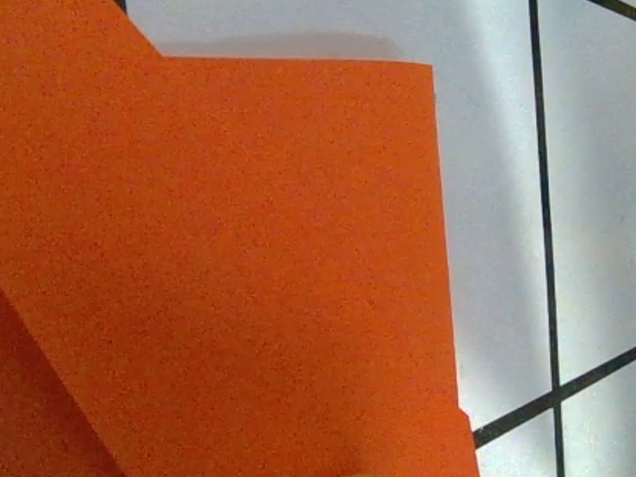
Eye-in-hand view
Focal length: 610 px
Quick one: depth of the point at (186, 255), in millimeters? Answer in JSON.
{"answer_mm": 75}

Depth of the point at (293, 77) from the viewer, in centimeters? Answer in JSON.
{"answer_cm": 8.6}

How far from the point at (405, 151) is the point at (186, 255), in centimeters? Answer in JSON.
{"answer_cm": 4.2}

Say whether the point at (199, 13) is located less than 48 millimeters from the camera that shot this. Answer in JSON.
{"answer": false}

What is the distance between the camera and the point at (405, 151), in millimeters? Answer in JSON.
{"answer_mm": 99}

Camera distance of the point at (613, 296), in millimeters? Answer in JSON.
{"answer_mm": 164}

